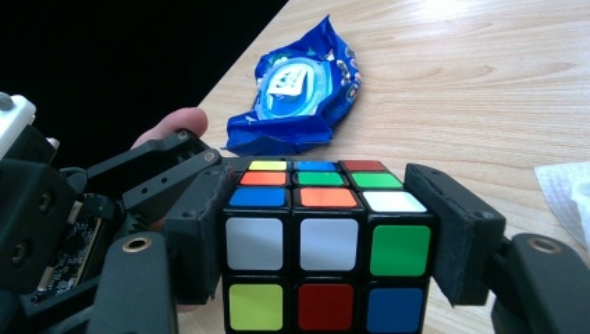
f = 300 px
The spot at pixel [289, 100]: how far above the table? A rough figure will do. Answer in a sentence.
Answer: It's 3 centimetres up.
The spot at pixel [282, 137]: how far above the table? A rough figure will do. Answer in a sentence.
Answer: It's 3 centimetres up.
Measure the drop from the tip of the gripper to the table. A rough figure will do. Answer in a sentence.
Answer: I'd estimate 12 centimetres.
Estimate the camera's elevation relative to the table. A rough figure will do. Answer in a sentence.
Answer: The camera is at 20 centimetres.
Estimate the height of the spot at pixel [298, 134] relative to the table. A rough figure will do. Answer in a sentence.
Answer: It's 3 centimetres up.
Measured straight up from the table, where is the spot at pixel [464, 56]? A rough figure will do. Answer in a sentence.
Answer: Its height is 0 centimetres.
